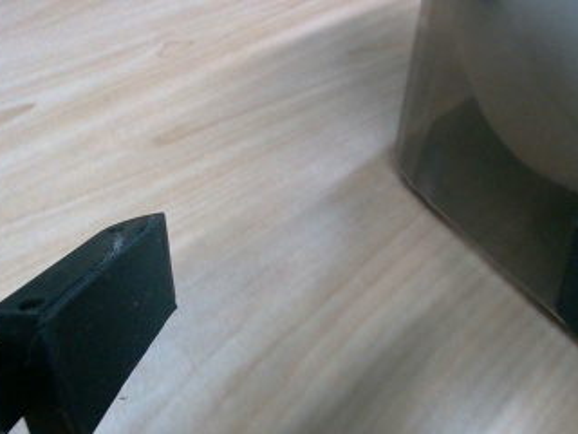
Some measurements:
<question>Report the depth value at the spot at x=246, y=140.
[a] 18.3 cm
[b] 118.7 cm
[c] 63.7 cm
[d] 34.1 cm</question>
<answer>[a] 18.3 cm</answer>
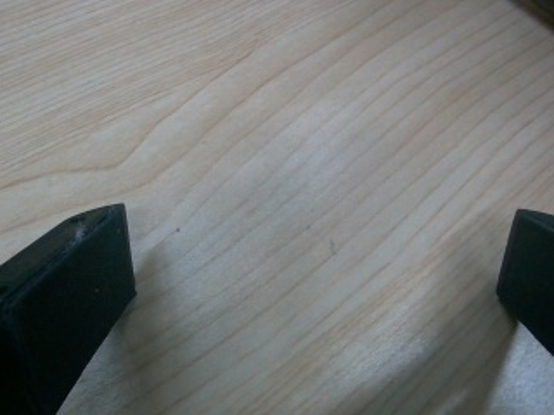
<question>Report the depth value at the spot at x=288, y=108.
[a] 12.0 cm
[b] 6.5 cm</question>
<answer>[a] 12.0 cm</answer>
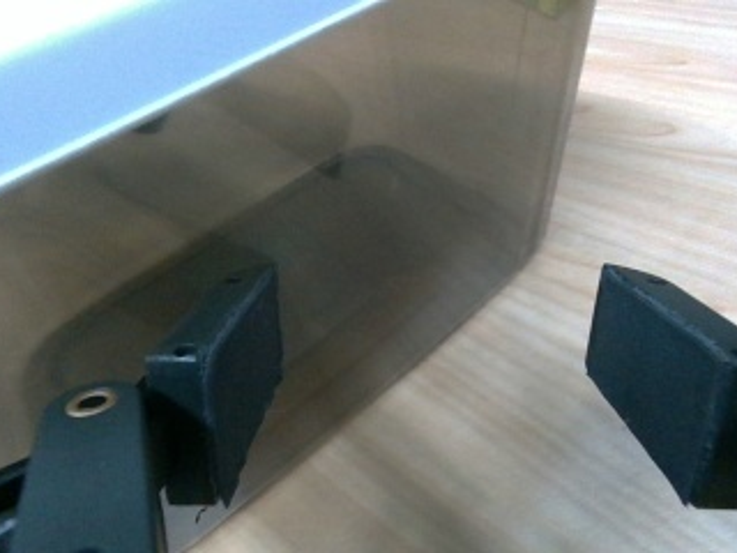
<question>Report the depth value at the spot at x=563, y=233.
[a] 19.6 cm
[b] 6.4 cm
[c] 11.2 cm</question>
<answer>[a] 19.6 cm</answer>
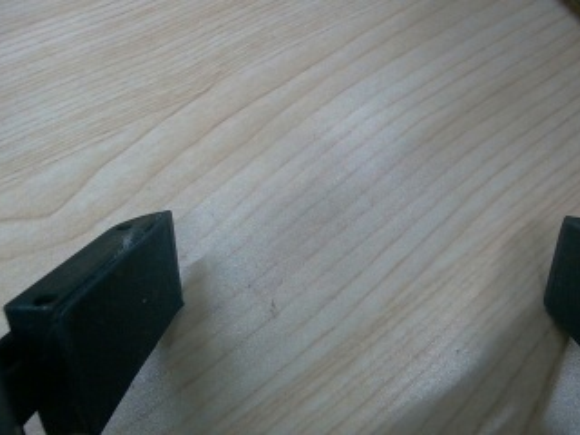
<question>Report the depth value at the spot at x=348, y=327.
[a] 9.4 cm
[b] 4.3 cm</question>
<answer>[a] 9.4 cm</answer>
